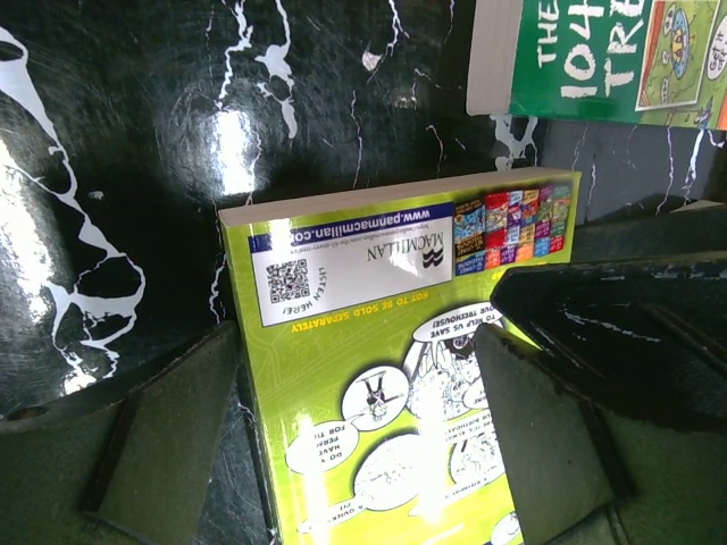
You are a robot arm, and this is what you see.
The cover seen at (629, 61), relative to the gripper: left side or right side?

Right.

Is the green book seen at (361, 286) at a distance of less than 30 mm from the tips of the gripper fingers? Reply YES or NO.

YES.

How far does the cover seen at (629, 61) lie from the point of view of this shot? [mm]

Roughly 159 mm.

